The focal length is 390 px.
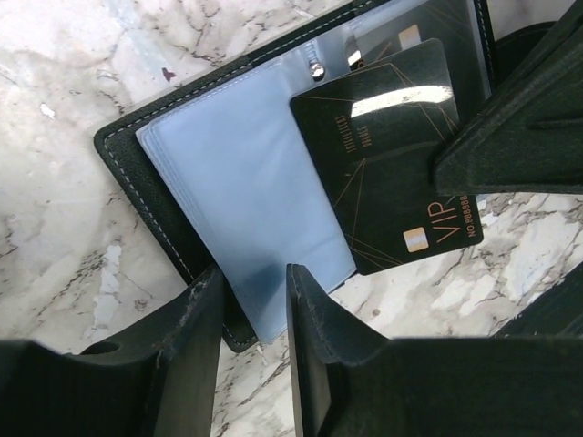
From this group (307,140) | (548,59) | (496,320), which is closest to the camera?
(548,59)

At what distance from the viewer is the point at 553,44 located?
4.83 inches

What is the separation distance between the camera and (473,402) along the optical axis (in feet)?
0.10

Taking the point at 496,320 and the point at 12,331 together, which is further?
the point at 496,320

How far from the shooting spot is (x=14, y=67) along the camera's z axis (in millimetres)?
113

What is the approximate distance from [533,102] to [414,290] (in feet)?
0.34

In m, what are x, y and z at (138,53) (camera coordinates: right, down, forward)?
(-0.049, -0.053, 0.124)

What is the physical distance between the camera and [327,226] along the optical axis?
0.16 m

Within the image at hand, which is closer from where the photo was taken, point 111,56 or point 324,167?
point 111,56

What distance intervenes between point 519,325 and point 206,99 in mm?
226

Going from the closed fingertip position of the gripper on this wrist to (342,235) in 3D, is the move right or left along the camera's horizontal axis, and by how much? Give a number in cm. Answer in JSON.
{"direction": "right", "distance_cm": 3.4}

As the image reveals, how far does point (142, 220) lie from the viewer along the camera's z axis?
0.14 m

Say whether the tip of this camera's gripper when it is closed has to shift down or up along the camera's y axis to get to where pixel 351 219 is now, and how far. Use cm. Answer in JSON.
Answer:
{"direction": "up", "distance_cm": 2.0}

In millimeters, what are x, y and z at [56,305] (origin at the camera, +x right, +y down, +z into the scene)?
(-84, 31, 137)

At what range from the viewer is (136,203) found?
134 mm

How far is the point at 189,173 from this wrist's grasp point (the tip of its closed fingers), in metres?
0.04

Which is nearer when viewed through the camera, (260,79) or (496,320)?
(260,79)

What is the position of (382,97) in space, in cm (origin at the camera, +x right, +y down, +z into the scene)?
(3.3, -4.4, 14.4)

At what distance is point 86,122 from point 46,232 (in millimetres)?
40

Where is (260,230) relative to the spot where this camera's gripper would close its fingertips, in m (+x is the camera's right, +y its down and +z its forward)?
(0.001, -0.016, 0.002)

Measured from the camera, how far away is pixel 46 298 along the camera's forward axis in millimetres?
135

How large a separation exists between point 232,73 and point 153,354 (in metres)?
0.10

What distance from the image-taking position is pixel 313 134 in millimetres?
149

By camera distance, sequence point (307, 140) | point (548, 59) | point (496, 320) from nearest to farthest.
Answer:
1. point (548, 59)
2. point (307, 140)
3. point (496, 320)

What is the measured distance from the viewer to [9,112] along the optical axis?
0.380ft

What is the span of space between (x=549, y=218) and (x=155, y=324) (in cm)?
22.2
